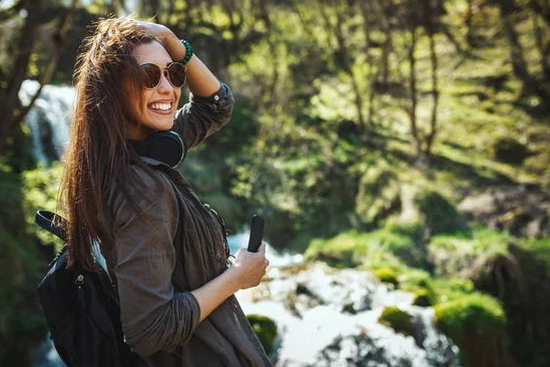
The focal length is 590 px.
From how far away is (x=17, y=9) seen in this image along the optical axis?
589cm

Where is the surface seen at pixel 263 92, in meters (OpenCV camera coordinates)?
(-0.25, -2.02, 13.12)

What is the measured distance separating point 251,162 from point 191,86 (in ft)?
33.5

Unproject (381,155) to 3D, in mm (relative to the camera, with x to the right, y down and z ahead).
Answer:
(2169, -563, 12072)

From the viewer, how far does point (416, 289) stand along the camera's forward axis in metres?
6.93

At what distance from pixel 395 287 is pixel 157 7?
530cm

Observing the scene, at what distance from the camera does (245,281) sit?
5.08 feet

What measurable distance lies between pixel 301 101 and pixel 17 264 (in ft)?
29.0

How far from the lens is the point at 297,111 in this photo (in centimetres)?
1379

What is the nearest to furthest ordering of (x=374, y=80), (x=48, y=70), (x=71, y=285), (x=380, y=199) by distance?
(x=71, y=285), (x=48, y=70), (x=380, y=199), (x=374, y=80)

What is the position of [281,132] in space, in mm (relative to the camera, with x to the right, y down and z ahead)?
(130, -1093, 12764)

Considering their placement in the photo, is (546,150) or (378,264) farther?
(546,150)

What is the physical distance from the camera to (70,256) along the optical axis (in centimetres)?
146

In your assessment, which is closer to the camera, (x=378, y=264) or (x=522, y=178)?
(x=378, y=264)

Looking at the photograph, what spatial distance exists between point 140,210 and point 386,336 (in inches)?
189

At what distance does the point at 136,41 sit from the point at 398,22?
13.8 metres

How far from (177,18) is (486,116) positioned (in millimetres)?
6949

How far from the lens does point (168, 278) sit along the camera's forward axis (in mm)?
1356

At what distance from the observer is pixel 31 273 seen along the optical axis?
694cm

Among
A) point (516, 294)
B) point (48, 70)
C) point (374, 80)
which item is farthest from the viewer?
point (374, 80)

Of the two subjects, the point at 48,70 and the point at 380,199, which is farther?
the point at 380,199

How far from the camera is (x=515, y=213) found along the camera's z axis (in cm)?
909

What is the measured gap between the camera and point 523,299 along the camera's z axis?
24.8 feet
